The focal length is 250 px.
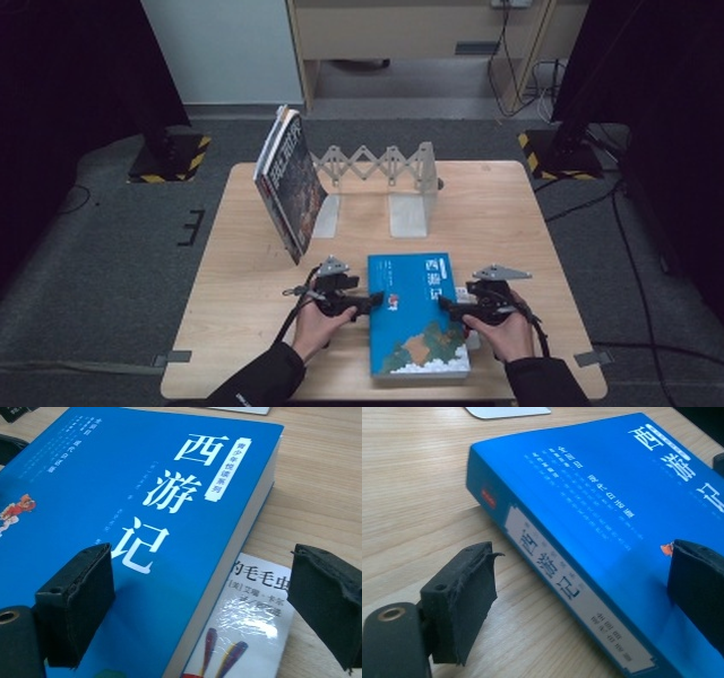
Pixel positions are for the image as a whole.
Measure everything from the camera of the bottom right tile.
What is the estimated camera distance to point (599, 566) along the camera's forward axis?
9.7 centimetres

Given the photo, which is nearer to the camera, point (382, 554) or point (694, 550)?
point (694, 550)

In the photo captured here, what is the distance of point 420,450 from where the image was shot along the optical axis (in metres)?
0.163

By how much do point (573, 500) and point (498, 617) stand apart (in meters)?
0.066

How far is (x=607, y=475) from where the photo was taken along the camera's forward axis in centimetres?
13.7

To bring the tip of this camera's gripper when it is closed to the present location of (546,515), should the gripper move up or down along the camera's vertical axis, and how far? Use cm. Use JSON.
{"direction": "up", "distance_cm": 1.9}

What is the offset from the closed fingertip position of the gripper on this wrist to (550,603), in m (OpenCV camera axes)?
(-0.012, 0.025, 0.018)

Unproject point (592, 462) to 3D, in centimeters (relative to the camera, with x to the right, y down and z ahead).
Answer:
(2.8, -4.5, 13.8)

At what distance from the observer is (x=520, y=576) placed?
135 mm

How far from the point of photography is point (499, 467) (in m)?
0.112

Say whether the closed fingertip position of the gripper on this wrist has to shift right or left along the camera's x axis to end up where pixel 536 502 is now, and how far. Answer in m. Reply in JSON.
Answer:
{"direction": "left", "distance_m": 0.018}

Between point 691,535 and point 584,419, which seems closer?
point 691,535

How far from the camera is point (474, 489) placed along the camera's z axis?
12.7cm

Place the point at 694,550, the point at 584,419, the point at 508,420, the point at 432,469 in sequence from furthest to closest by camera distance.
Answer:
the point at 584,419
the point at 508,420
the point at 432,469
the point at 694,550

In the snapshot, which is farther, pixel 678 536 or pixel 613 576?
pixel 678 536

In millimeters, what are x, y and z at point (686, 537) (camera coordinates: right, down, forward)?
(71, -3, 117)

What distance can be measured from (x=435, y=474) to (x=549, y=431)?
7.5cm

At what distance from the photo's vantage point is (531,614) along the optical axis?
125 mm

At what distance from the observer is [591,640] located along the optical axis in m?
0.126

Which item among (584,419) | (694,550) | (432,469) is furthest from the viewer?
(584,419)

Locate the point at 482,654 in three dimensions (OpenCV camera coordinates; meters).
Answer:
(-0.026, 0.049, 0.108)

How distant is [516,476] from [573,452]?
0.044m

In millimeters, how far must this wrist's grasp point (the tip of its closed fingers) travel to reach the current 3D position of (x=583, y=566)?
18

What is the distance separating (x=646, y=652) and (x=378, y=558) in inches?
4.81

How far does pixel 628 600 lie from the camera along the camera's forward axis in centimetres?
9.3

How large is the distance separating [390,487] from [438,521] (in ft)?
0.108

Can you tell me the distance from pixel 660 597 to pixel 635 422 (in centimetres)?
15.9
